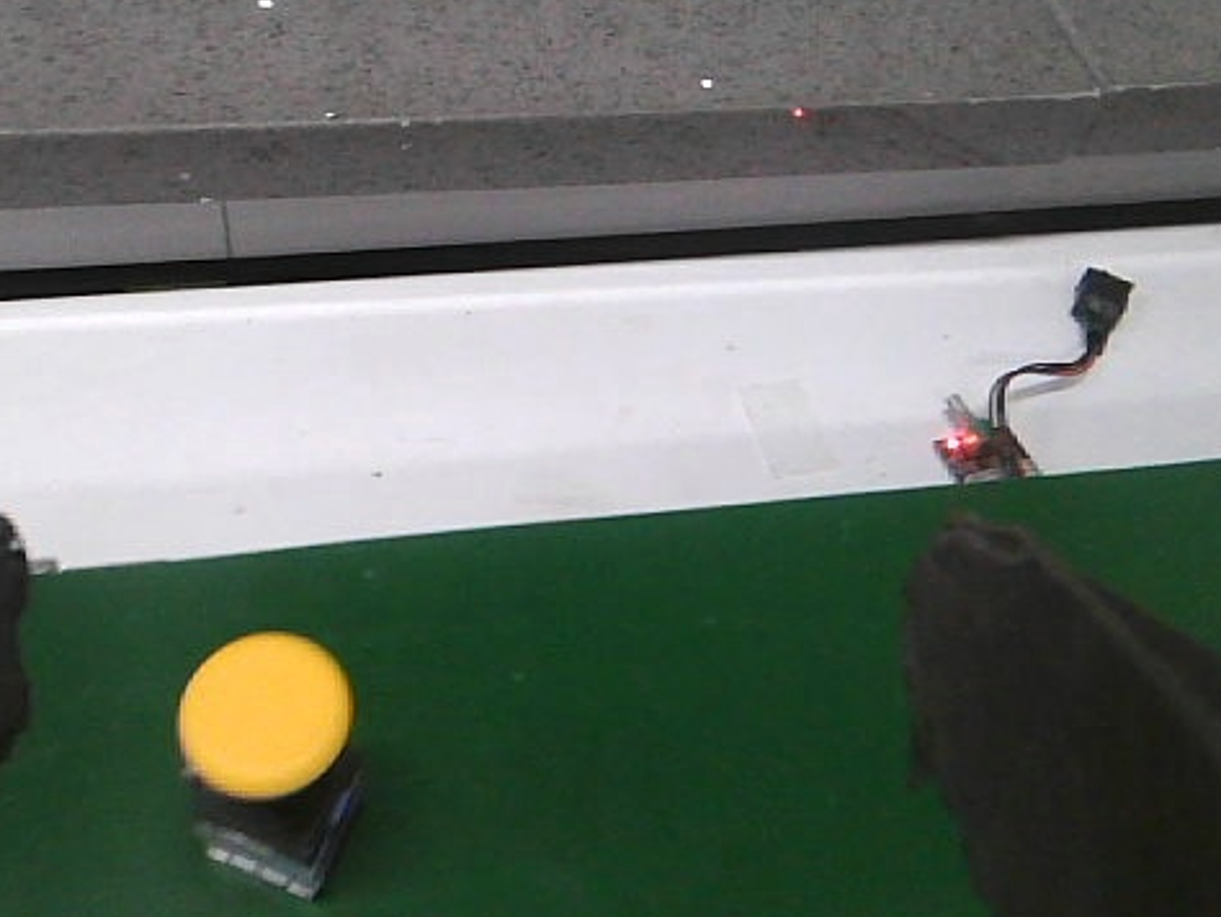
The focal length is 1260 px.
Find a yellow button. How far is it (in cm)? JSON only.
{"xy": [264, 717], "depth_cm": 27.0}
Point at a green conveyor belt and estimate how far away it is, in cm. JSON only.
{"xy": [632, 737], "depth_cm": 36.3}
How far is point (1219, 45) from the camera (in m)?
0.560
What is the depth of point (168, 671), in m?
0.367
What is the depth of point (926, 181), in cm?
58.4
